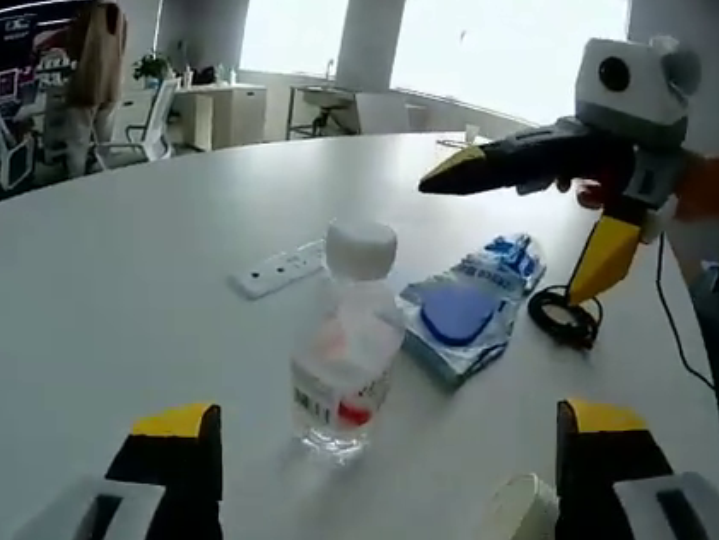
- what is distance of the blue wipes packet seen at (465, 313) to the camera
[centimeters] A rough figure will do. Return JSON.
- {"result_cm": 39}
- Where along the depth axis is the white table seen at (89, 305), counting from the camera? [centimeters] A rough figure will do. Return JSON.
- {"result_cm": 32}
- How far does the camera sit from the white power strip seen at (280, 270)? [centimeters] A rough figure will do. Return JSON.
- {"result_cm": 44}
